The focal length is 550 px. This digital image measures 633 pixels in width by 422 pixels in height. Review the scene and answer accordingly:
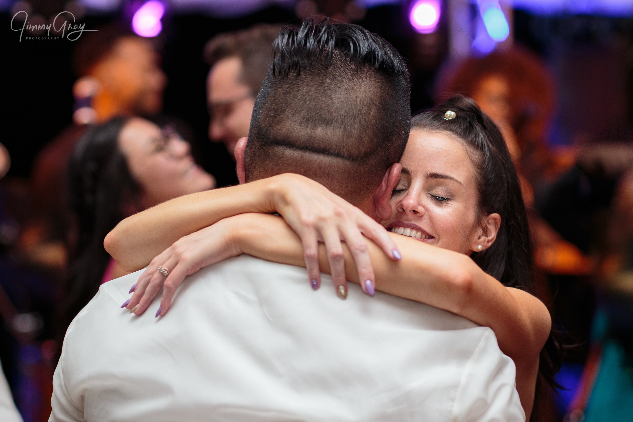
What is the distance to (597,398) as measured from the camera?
2.75m

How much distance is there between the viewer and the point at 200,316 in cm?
102

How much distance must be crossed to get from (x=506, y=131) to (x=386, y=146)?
247 cm

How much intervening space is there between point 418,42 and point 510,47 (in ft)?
3.30

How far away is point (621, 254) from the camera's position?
288cm

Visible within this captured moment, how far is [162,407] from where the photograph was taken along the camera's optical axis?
0.99 m

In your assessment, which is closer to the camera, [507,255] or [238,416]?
[238,416]

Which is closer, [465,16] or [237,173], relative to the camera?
[237,173]

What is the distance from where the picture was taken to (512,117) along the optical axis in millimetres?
3869

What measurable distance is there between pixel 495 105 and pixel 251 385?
11.1ft

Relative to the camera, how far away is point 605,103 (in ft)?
21.1

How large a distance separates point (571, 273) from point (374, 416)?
14.1 ft

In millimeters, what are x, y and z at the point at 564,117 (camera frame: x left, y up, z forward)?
(-2972, 1120, 6602)

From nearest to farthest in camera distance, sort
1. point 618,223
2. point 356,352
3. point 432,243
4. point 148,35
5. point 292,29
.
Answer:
point 356,352, point 292,29, point 432,243, point 618,223, point 148,35

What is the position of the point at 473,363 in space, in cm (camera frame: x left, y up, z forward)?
(-28, -27, 98)

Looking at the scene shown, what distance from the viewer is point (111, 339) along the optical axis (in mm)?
1048

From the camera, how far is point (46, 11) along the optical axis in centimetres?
436

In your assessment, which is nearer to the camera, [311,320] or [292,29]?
[311,320]

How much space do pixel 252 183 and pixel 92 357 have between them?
46 cm

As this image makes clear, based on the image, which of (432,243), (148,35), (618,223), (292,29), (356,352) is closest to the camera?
(356,352)

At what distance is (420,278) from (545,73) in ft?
12.6

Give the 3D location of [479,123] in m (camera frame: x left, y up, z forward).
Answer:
(-0.51, 0.27, 1.71)

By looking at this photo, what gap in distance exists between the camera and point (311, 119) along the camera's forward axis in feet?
3.67
